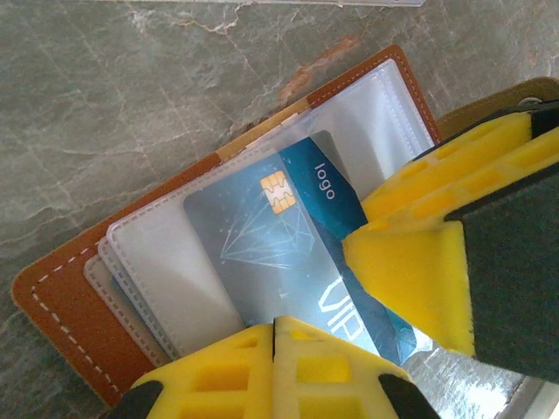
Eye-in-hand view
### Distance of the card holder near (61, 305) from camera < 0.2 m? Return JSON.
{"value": true}

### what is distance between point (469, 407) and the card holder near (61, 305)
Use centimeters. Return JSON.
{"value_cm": 17.4}

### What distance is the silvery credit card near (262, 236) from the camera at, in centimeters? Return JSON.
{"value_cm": 9.7}

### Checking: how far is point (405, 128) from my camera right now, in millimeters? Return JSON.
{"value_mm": 144}

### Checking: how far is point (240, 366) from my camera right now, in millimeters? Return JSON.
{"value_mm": 71}

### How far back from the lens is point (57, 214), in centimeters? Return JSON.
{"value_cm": 8.1}

